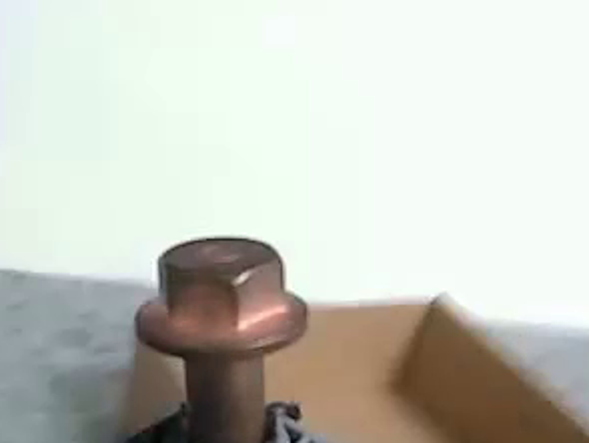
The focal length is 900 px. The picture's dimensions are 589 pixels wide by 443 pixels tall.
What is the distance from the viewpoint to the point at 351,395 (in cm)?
41.6

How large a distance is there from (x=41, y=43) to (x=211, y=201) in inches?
4.38

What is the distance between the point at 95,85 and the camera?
420mm

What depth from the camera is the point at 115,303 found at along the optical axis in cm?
46.2

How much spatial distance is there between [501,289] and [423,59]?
145mm

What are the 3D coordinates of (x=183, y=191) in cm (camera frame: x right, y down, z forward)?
(-5.5, -1.5, 45.0)

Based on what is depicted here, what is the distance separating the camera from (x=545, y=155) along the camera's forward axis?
494 mm

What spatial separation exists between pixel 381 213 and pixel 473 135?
6.1cm

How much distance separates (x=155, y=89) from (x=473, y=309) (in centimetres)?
22.3

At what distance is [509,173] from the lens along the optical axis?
493mm

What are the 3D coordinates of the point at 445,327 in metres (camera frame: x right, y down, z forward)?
(0.067, 0.048, 0.406)

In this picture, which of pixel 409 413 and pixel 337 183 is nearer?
pixel 409 413

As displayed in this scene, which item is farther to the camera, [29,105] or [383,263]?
[383,263]

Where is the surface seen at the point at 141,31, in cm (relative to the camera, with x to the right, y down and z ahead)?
(-7.0, -8.6, 41.6)

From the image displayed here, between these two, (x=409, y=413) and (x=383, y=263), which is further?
(x=383, y=263)

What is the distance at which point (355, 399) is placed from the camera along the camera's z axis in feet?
1.374

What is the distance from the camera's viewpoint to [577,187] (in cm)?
50.6

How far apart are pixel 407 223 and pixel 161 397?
0.216 m

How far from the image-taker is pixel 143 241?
455 millimetres

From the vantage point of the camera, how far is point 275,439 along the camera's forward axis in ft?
0.401

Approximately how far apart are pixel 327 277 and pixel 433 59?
124mm
